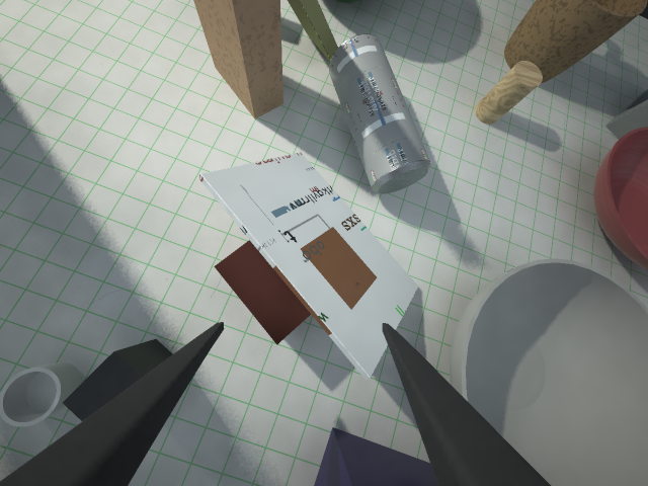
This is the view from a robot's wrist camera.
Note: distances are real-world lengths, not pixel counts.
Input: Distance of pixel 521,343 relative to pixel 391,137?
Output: Approximately 21.9 centimetres
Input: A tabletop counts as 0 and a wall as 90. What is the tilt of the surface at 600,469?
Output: Approximately 56°
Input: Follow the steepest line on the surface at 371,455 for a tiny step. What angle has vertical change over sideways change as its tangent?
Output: Approximately 90°
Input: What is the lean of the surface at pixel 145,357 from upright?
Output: Approximately 0°
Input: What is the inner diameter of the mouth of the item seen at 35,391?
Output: Approximately 2.9 centimetres
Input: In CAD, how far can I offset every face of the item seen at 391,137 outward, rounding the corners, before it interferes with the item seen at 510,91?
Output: Approximately 10.6 centimetres
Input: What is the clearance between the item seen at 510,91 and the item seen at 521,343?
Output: Approximately 16.4 centimetres
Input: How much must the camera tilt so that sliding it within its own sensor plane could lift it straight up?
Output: Approximately 75°
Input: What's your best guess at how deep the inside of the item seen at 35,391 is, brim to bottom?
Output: Approximately 1.4 centimetres
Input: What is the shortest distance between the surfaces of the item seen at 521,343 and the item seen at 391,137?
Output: Approximately 9.9 centimetres
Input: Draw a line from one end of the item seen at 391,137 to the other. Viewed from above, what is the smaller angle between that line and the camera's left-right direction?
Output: Approximately 72°
